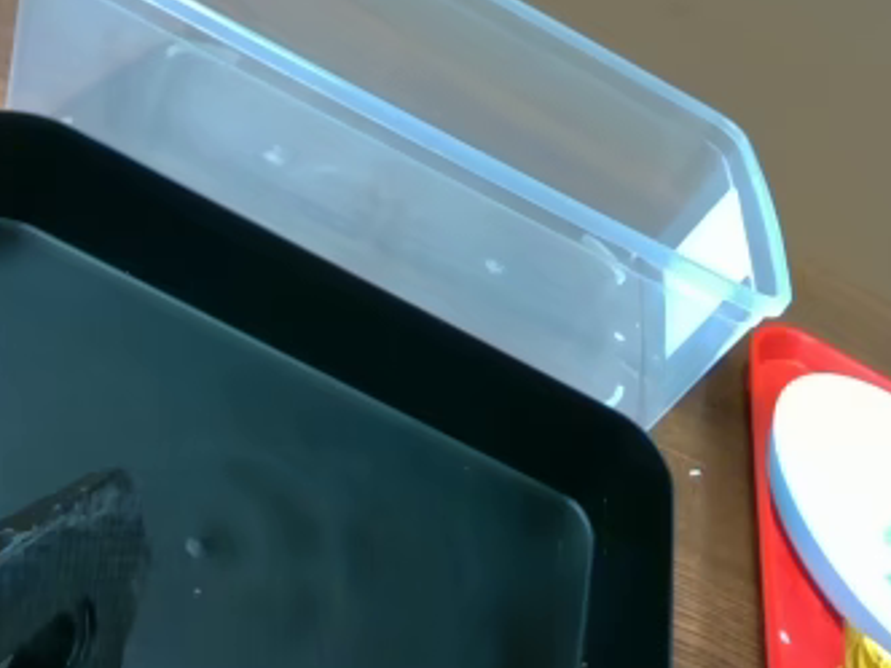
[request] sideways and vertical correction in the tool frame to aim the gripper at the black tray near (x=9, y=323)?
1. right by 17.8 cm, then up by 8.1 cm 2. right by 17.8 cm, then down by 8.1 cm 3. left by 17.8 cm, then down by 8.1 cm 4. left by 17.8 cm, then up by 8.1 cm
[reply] 3.
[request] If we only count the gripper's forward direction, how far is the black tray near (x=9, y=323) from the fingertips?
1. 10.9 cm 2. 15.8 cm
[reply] 2.
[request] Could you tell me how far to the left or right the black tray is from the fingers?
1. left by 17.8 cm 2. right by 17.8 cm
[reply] 1.
